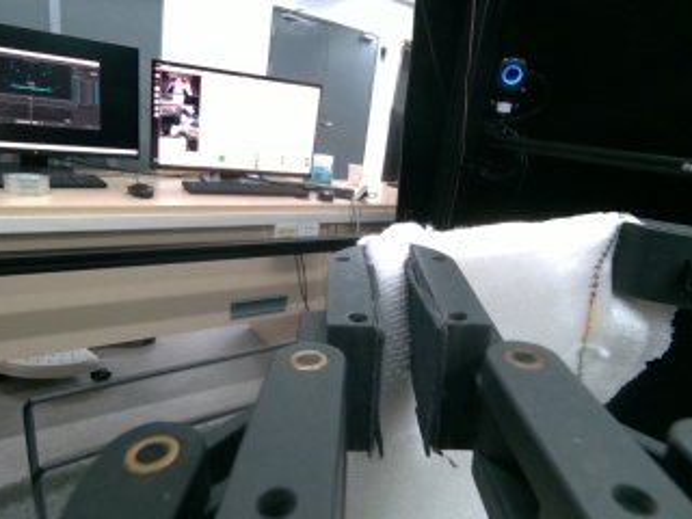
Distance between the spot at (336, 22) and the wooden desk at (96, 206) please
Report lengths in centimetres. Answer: Straight line: 434.5cm.
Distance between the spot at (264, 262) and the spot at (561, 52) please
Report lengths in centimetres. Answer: Straight line: 108.4cm.
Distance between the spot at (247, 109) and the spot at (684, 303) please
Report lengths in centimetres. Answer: Straight line: 169.8cm.
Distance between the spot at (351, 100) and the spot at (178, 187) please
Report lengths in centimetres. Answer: Straight line: 403.0cm.
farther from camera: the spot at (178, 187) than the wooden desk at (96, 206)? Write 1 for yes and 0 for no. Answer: 1
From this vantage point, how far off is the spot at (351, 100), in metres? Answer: Estimated at 5.241m.
